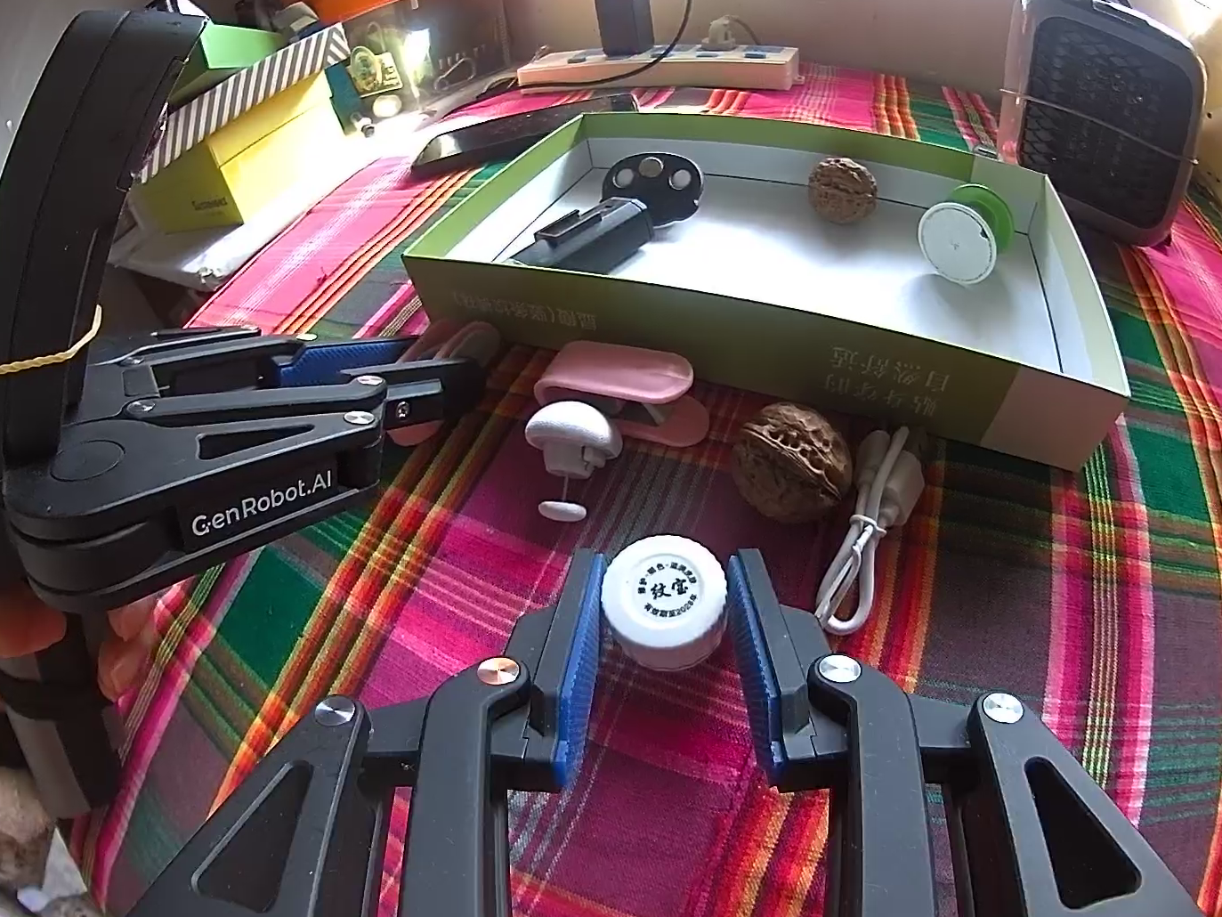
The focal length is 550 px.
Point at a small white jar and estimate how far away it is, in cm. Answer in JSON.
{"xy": [662, 596], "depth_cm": 11.3}
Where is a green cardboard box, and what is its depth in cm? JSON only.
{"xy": [727, 328], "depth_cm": 14.9}
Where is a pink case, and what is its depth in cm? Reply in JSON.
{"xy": [616, 384], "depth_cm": 14.5}
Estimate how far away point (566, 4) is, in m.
0.510
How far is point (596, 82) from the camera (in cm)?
41.8
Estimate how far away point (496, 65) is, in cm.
55.4
